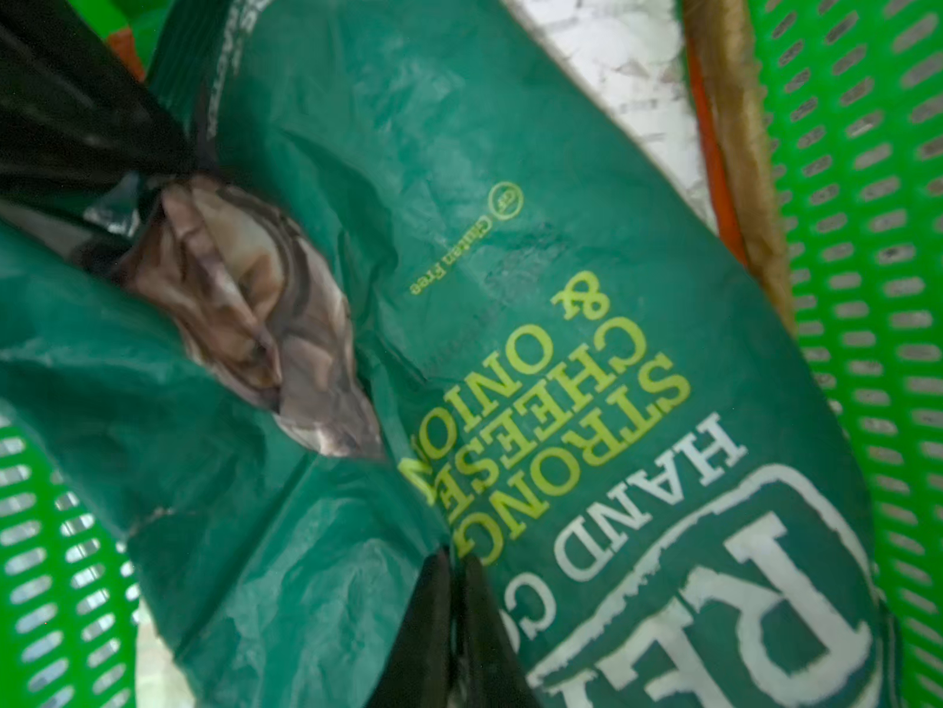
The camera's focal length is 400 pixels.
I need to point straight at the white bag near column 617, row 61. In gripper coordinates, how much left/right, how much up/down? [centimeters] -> 4.9 cm to the right; 10.7 cm up
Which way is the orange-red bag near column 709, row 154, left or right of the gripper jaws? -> Right
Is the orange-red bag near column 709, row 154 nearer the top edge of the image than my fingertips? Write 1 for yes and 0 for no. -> 1
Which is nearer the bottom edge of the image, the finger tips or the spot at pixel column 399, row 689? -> The spot at pixel column 399, row 689
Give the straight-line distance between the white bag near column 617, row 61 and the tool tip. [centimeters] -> 14.5 cm
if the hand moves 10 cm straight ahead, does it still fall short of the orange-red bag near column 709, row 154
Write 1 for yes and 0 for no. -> 0
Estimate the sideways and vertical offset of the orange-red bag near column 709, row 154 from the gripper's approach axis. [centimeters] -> 7.7 cm to the right; 8.3 cm up
